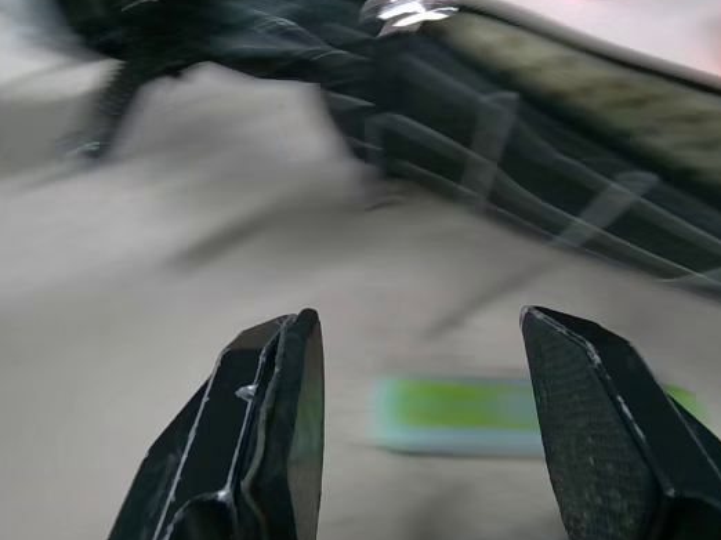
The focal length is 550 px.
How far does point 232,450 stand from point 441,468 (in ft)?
0.439

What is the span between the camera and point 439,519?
6.66 inches

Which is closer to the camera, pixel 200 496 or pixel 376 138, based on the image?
pixel 200 496

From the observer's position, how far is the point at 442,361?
20.6cm

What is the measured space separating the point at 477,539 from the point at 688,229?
0.109 metres

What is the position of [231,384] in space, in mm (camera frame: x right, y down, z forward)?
(-16, 15, 69)

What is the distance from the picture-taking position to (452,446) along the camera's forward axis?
0.585 ft

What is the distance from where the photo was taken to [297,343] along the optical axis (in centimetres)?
7.8

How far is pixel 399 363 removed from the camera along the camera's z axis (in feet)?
0.672

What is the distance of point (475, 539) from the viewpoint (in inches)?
6.55

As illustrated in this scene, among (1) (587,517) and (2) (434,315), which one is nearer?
(1) (587,517)

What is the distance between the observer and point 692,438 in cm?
6.2

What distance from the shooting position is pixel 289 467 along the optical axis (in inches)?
2.42

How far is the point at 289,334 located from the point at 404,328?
0.139m

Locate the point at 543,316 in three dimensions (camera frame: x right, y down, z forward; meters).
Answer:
(0.032, 0.008, 0.095)

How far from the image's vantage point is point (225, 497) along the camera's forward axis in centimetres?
5.6

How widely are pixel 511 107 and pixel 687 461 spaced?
0.099 meters

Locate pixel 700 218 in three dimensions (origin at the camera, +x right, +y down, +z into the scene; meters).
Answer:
(0.086, -0.013, 0.136)

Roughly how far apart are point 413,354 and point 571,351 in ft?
0.426

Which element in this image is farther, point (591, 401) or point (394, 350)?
point (394, 350)
